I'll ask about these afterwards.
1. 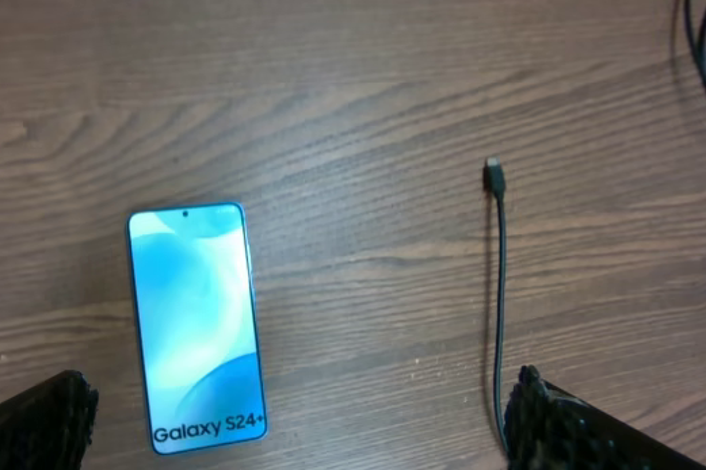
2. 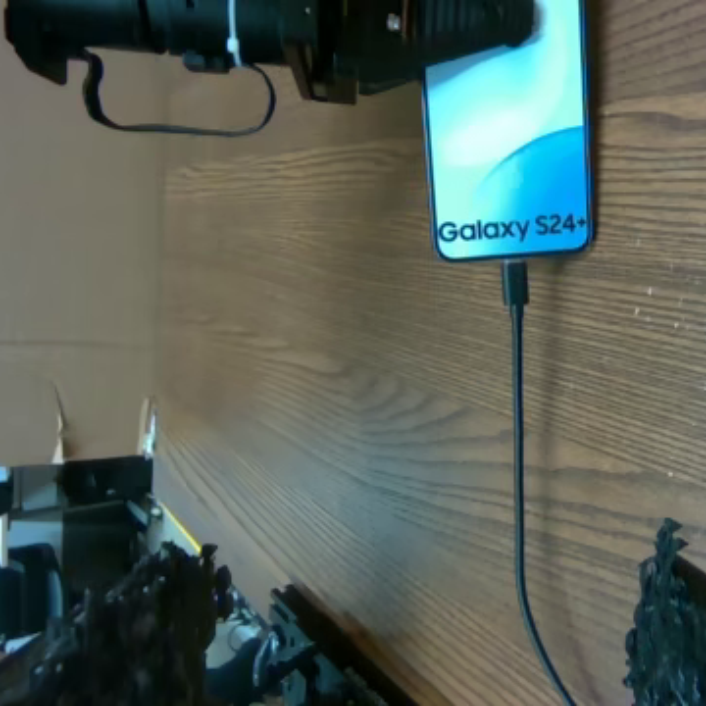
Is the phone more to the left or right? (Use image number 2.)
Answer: right
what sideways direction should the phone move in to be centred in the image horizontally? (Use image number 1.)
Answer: right
